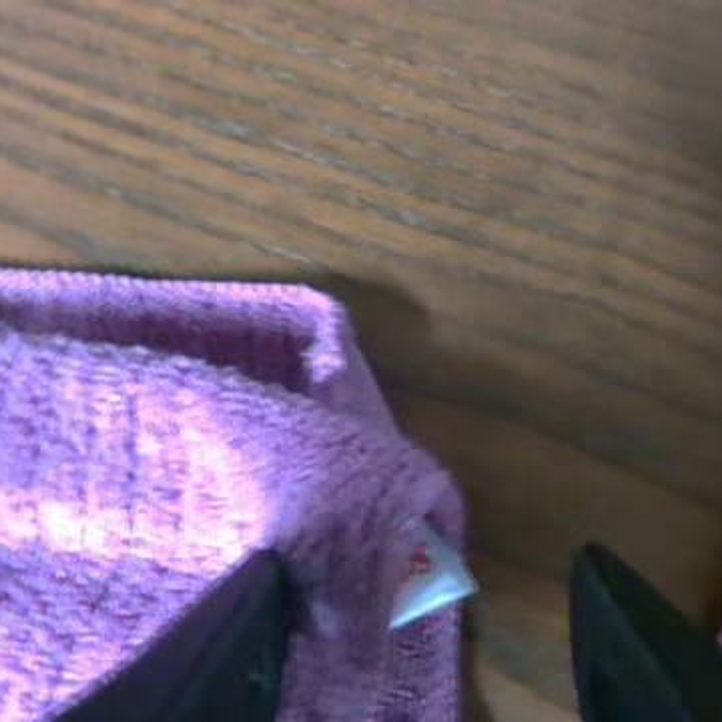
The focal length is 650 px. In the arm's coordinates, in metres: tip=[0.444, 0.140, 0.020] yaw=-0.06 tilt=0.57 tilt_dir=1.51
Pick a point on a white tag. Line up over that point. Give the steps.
White tag: pixel (440, 582)
Spot straight below the gripper: (417, 597)
Error right in the picture: about 0.004 m
Error up in the picture: about 0.001 m
Picture right, in the arm's axes = (cos(yaw), sin(yaw)) = (cos(-0.06), sin(-0.06)) = (0.998, -0.060)
Picture up, in the arm's axes = (-sin(yaw), cos(yaw)) = (0.060, 0.998)
Move = error right * picture right + error up * picture up = 0.004 * (0.998, -0.060) + 0.001 * (0.060, 0.998) = (0.004, 0.001) m
New position = tip + move = (0.444, 0.140) + (0.004, 0.001) = (0.448, 0.141) m
Length of the move = sqrt(0.004^2 + 0.001^2) = 0.004 m
Lined up already (within 0.02 m)? 0.004 < 0.02, so yes
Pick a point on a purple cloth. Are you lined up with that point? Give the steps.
Purple cloth: pixel (71, 432)
Spot straight below the gripper: (417, 597)
Error right in the picture: about -0.054 m
Error up in the picture: about 0.023 m
Picture right, in the arm's axes = (cos(yaw), sin(yaw)) = (cos(-0.06), sin(-0.06)) = (0.998, -0.060)
Picture up, in the arm's axes = (-sin(yaw), cos(yaw)) = (0.060, 0.998)
Move = error right * picture right + error up * picture up = -0.054 * (0.998, -0.060) + 0.023 * (0.060, 0.998) = (-0.053, 0.026) m
New position = tip + move = (0.444, 0.140) + (-0.053, 0.026) = (0.391, 0.166) m
Length of the move = sqrt((-0.053)^2 + 0.026^2) = 0.059 m
Lined up (within 0.02 m)? 0.059 >= 0.02, so no
